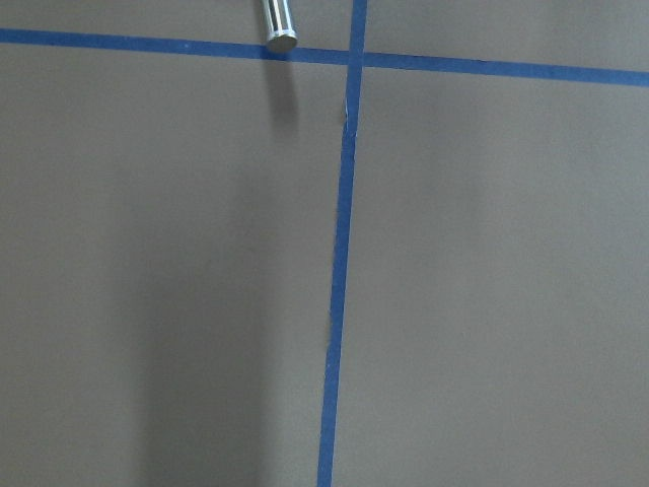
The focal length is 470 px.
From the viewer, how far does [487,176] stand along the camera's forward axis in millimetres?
323

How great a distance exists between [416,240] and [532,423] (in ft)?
0.49

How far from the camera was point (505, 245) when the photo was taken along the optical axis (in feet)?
1.06

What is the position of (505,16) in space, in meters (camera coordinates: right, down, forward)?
(0.124, -0.155, 0.322)

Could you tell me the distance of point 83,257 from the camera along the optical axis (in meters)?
0.33

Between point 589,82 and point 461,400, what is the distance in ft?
0.77

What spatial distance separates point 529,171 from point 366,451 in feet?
0.73

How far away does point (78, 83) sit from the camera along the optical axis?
1.069 ft

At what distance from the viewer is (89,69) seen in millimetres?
326

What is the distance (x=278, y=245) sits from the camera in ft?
1.06

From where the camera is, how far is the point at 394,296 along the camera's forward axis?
0.32 m

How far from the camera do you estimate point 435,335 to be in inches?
12.71

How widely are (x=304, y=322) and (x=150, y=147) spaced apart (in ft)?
0.53

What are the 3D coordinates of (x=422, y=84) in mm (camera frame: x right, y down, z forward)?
(66, -108, 323)

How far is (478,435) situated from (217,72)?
12.15 inches

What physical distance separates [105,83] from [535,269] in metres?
0.32

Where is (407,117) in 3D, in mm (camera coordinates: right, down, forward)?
(56, -86, 323)

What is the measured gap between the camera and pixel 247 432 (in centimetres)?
32.5
